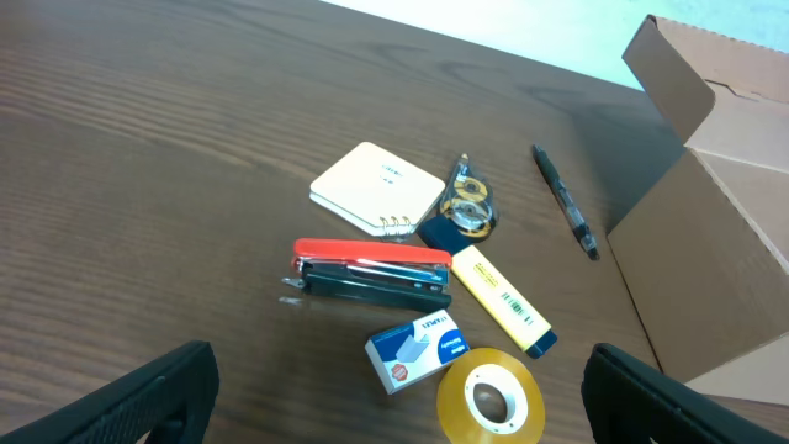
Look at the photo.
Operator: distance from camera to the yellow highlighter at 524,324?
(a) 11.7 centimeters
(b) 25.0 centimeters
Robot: (b) 25.0 centimeters
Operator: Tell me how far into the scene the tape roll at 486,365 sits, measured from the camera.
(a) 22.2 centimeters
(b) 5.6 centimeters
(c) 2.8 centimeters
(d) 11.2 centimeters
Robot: (a) 22.2 centimeters
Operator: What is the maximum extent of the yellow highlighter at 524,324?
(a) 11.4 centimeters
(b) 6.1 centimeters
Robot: (a) 11.4 centimeters
